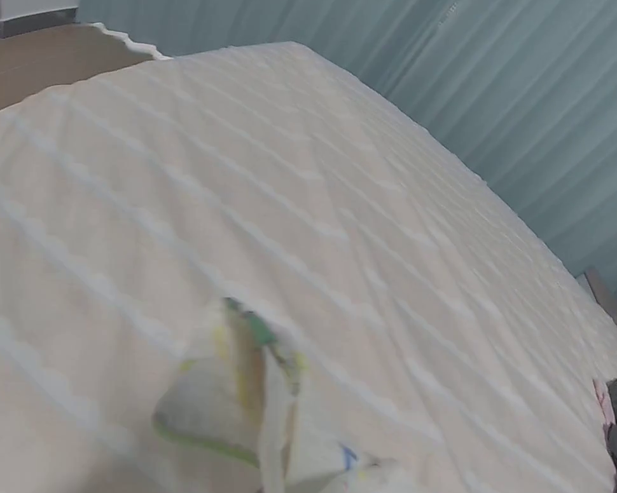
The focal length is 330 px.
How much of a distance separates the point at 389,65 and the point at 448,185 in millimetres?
726

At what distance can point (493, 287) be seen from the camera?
0.57m

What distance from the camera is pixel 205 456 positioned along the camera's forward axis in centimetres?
17.5

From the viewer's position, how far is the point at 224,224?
0.32 metres

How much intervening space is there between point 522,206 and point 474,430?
1.36 m

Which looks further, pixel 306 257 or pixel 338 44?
pixel 338 44

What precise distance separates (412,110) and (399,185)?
91.5 centimetres

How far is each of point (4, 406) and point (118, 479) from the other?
0.09 meters

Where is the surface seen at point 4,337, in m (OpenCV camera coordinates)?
(-0.199, 0.049, 0.159)

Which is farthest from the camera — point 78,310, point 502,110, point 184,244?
point 502,110

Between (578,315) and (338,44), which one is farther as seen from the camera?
(338,44)

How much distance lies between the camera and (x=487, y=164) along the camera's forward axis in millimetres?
1326

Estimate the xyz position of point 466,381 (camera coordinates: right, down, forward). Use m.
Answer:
(0.195, 0.156, 0.356)

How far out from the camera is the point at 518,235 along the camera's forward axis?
900 millimetres

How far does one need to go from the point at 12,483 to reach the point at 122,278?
6.35 inches

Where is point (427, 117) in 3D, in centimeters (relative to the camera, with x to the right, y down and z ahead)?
(48.3, -54.0, 131.9)

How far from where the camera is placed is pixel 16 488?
10.8 centimetres

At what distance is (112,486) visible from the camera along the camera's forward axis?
0.14m

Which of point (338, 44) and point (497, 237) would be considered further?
point (338, 44)

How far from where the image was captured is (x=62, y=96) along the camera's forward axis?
0.34 meters

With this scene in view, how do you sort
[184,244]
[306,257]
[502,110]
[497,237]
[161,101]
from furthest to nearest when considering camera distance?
[502,110] > [497,237] > [161,101] > [306,257] > [184,244]

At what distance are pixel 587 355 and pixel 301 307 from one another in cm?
86.7

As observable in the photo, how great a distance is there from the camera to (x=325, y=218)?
16.05 inches
